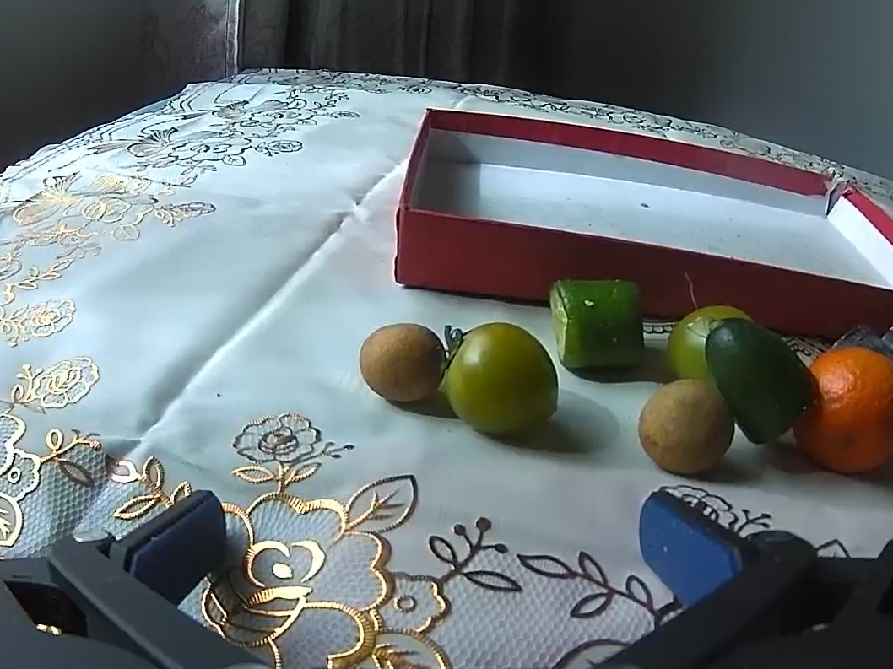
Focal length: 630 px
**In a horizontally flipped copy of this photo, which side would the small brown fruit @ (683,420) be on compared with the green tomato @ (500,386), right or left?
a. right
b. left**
b.

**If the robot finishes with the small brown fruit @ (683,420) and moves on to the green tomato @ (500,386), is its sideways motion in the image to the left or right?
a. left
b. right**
a.

